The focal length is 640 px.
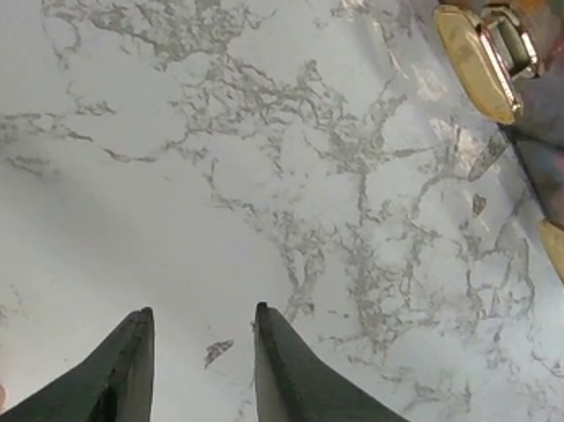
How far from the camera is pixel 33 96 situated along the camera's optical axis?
0.656ft

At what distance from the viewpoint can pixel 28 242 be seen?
213 mm

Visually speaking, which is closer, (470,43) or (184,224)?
(470,43)

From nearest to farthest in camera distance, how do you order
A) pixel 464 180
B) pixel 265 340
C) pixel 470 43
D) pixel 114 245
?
1. pixel 265 340
2. pixel 470 43
3. pixel 114 245
4. pixel 464 180

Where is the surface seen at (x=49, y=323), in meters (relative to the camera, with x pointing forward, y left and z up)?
(0.223, 0.085, -0.041)

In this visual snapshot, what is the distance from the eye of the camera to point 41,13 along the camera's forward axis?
0.194 meters

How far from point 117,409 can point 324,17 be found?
0.162 m

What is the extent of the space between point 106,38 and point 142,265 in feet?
0.258

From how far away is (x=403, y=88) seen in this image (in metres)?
0.227

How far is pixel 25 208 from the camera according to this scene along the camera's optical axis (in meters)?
0.209

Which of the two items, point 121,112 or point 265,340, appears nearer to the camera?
point 265,340

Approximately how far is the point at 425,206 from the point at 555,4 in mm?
88

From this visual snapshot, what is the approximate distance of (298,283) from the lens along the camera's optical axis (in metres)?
0.240

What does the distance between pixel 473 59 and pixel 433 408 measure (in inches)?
5.86

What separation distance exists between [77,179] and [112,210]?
1.6cm

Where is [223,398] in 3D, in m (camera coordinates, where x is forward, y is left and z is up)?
(0.248, 0.023, -0.074)

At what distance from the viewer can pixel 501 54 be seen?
0.186 metres

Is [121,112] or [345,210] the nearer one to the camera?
[121,112]

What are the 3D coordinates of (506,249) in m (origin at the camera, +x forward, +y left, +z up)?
(0.256, -0.086, -0.015)

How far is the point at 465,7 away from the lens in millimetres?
210

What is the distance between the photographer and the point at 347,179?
0.763ft

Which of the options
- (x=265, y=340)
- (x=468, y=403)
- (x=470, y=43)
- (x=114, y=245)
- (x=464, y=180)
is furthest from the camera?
(x=468, y=403)
